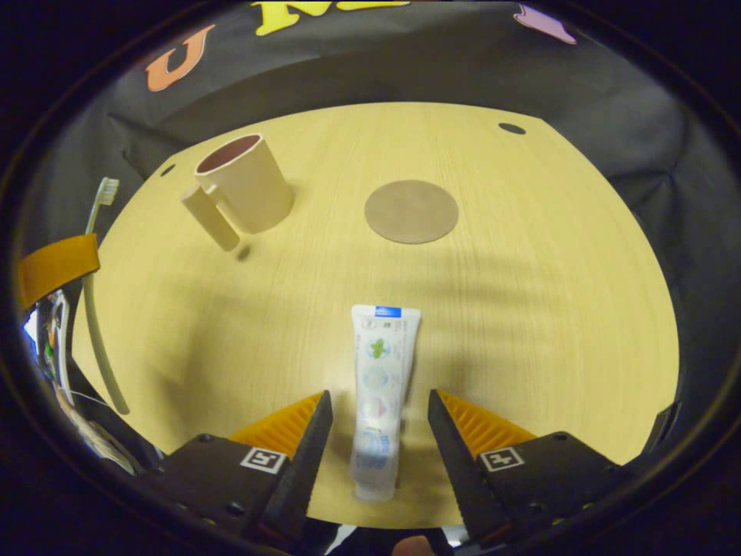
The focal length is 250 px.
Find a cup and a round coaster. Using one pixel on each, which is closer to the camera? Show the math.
Cup: at (242, 186), depth ≈ 17.5 cm
Round coaster: at (410, 207), depth ≈ 22.6 cm
Compare the depths: 17.5 < 22.6
Closer to the camera: cup
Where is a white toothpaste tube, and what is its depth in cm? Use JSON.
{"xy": [386, 325], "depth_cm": 16.2}
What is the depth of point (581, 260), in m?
0.190
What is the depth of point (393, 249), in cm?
20.6
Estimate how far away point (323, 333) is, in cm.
17.7
